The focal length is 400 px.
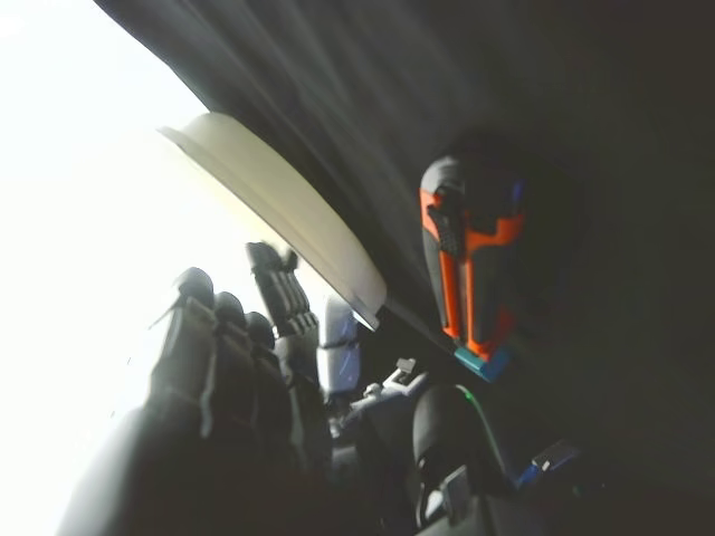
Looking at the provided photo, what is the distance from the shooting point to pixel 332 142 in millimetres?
159

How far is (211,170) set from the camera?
0.190 metres

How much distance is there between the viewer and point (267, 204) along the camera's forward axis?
7.96 inches
